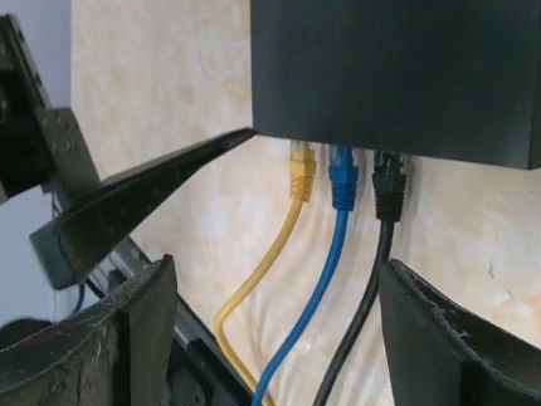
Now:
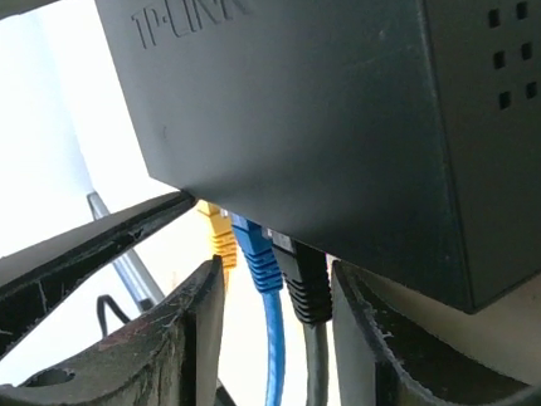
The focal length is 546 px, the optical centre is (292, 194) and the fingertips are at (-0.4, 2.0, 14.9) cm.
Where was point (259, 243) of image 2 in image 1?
[351, 176]
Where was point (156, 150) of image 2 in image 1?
[274, 114]
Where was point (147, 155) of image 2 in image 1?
[260, 117]
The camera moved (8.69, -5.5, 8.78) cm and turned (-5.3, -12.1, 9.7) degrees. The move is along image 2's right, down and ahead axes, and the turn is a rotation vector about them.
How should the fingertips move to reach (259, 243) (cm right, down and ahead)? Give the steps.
Match in image 1: (351, 176)
Lens distortion: small
With the camera's turn undone = (351, 176) rotated by (5.3, 12.1, -9.7) degrees = (464, 103)
Shift in x = 464 - 259 = 205 px
Pixels from centre = 464 - 292 = 172 px
Depth = (focal length · move right - pixels from centre · move ahead) / shift = (546 · 8.69 - 172 · 8.78) / 205 = (4744.74 - 1510.16) / 205 = 3234.58 / 205 = 15.8 cm
Right of the camera = (x - centre x) · depth / focal length = (259 - 292) · 15.8 / 546 = -1.0 cm
Down from the camera = (y - centre y) · depth / focal length = (243 - 194) · 15.8 / 546 = 1.4 cm
Offset = (right, down, depth) - fingertips = (-1.0, 1.4, 15.8) - (-0.4, 2.0, 14.9) = (-0.6, -0.6, 0.9) cm
Between the fingers? maybe
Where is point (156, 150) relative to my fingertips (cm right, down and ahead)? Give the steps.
Match in image 1: (274, 114)
Lens distortion: small
With the camera's turn undone = (274, 114) rotated by (5.3, 12.1, -9.7) degrees = (372, 55)
Shift in x = 372 - 156 = 216 px
Pixels from centre = 372 - 292 = 80 px
Depth = (focal length · move right - pixels from centre · move ahead) / shift = (546 · 8.69 - 80 · 8.78) / 216 = (4744.74 - 702.4) / 216 = 4042.34 / 216 = 18.7 cm
Right of the camera = (x - centre x) · depth / focal length = (156 - 292) · 18.7 / 546 = -4.7 cm
Down from the camera = (y - centre y) · depth / focal length = (150 - 194) · 18.7 / 546 = -1.5 cm
Offset = (right, down, depth) - fingertips = (-4.7, -1.5, 18.7) - (-0.4, 2.0, 14.9) = (-4.3, -3.5, 3.8) cm
Between the fingers? no
